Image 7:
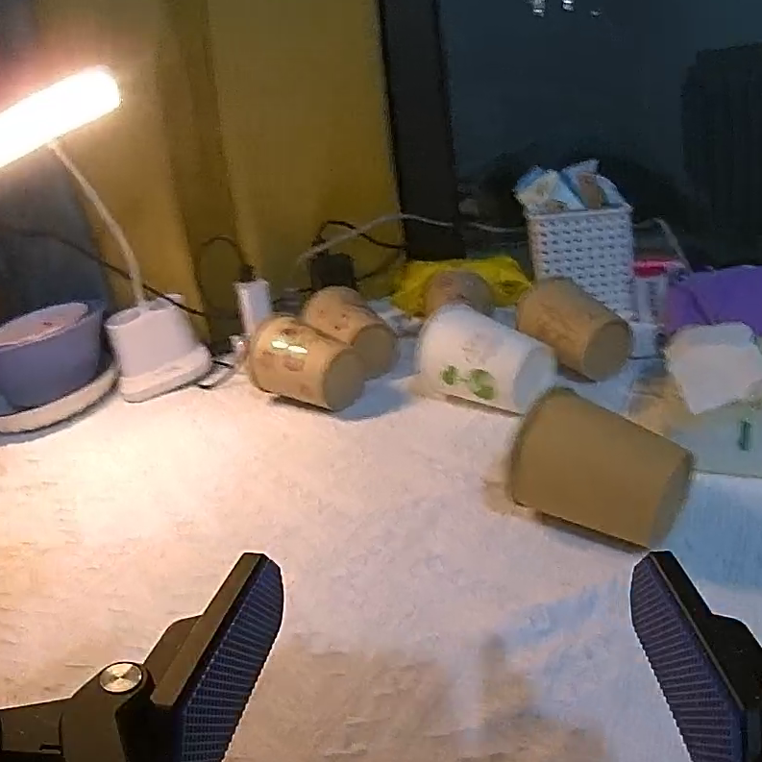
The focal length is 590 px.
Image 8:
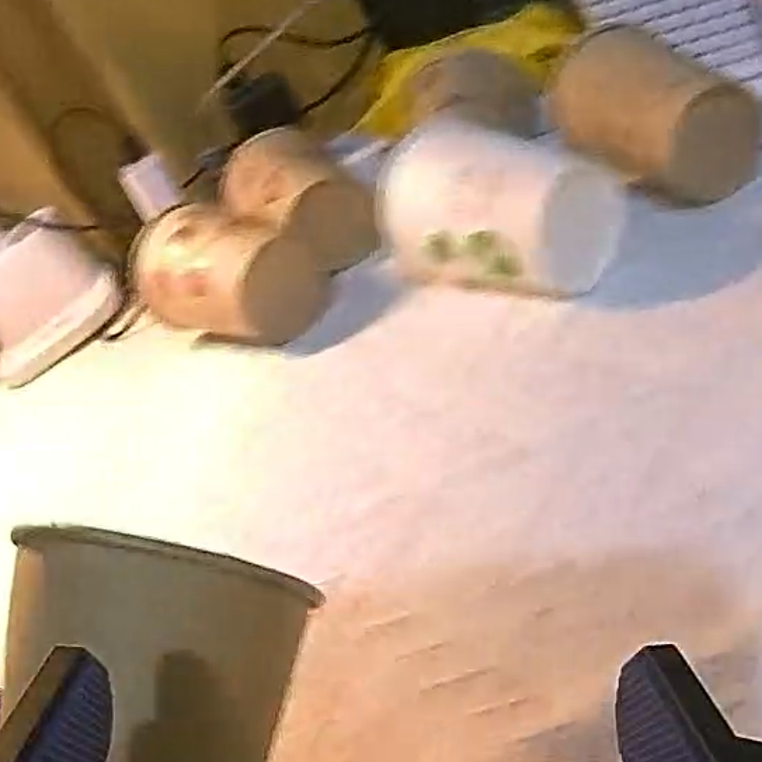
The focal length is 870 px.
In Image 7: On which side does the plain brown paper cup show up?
right
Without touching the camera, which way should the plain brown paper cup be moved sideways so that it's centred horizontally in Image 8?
right
